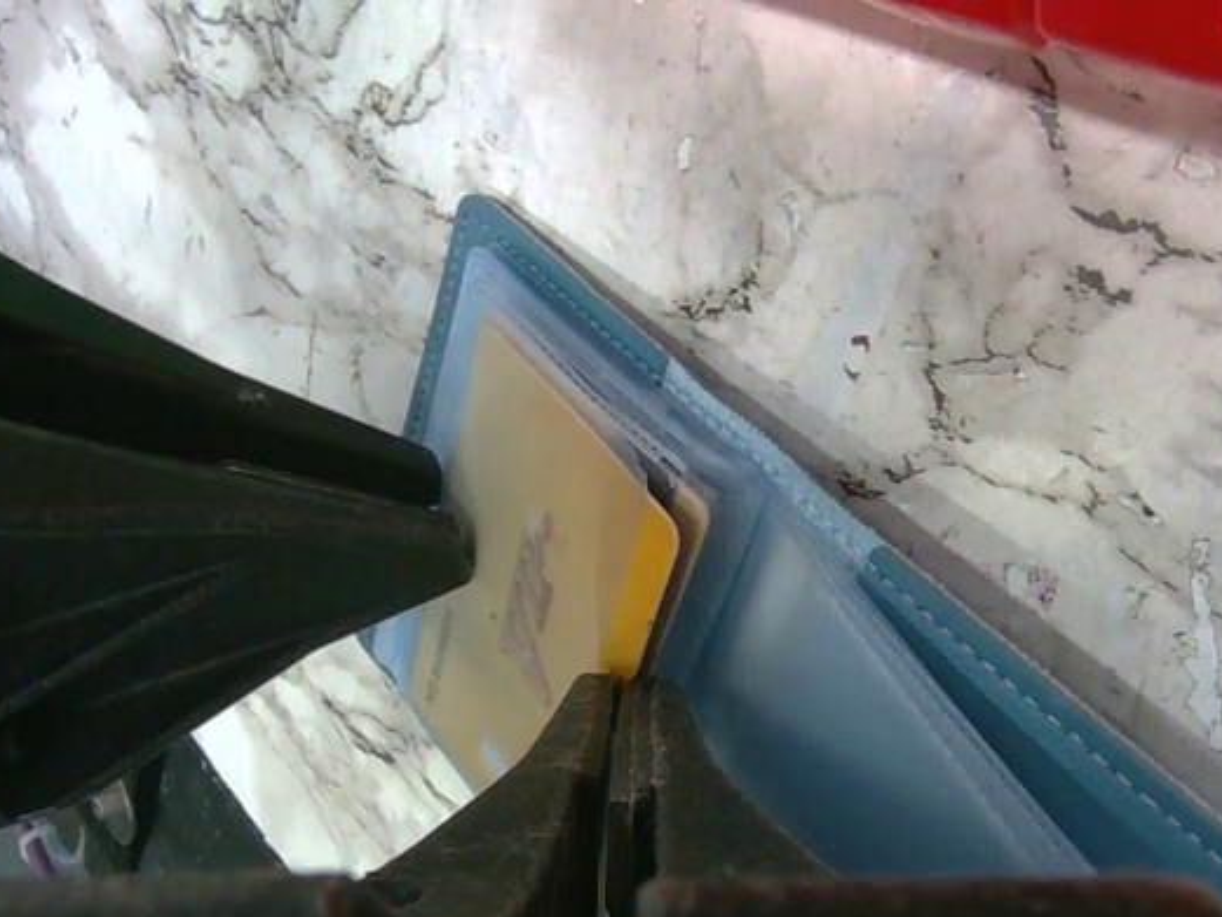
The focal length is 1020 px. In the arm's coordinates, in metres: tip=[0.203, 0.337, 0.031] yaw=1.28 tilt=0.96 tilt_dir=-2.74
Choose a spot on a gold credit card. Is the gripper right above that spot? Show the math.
Gold credit card: pixel (552, 615)
Spot straight below the gripper: (706, 668)
Error right in the picture ≈ -0.020 m
Error up in the picture ≈ 0.008 m
Picture right, in the arm's axes = (cos(yaw), sin(yaw)) = (cos(1.28), sin(1.28)) = (0.287, 0.958)
Picture up, in the arm's axes = (-sin(yaw), cos(yaw)) = (-0.958, 0.287)
Move = error right × picture right + error up × picture up = -0.020 × (0.287, 0.958) + 0.008 × (-0.958, 0.287) = (-0.013, -0.017) m
Goal = tip + move = (0.203, 0.337) + (-0.013, -0.017) = (0.190, 0.320) m
Distance to move = √((-0.013)² + (-0.017)²) = 0.021 m
Lined up (within 0.02 m)? 0.021 ≥ 0.02, so no
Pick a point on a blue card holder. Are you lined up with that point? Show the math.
Blue card holder: pixel (1124, 822)
Spot straight below the gripper: (706, 668)
Error right in the picture ≈ 0.068 m
Error up in the picture ≈ -0.003 m
Picture right, in the arm's axes = (cos(yaw), sin(yaw)) = (cos(1.28), sin(1.28)) = (0.287, 0.958)
Picture up, in the arm's axes = (-sin(yaw), cos(yaw)) = (-0.958, 0.287)
Move = error right × picture right + error up × picture up = 0.068 × (0.287, 0.958) + (-0.003) × (-0.958, 0.287) = (0.022, 0.064) m
Goal = tip + move = (0.203, 0.337) + (0.022, 0.064) = (0.225, 0.401) m
Distance to move = √(0.022² + 0.064²) = 0.068 m
Lined up (within 0.02 m)? 0.068 ≥ 0.02, so no
